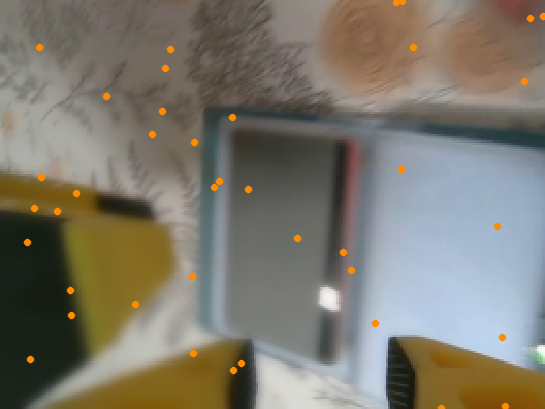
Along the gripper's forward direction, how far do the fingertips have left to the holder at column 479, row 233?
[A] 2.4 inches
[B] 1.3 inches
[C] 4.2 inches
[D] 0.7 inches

A

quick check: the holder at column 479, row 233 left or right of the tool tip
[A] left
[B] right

B

